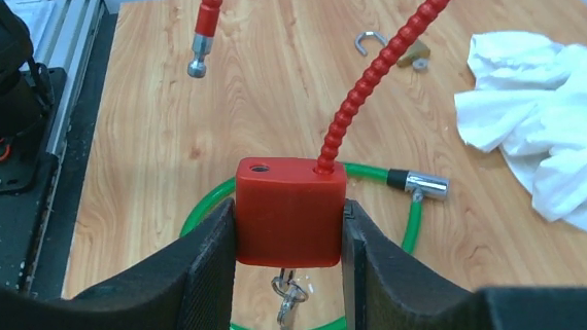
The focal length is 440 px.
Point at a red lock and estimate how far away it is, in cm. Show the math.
Pixel: (287, 196)
Opposite edges: (288, 268), (292, 159)
Apparent span = sqrt((292 - 288)^2 + (268 - 159)^2) = 109 px
Physical span: about 3.4 cm
Distance from the camera = focal length * physical span / apparent span = 440 * 3.4 / 109 = 13.7 cm
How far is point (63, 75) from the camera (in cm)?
56.4
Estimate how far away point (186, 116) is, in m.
0.52
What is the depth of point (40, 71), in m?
0.53
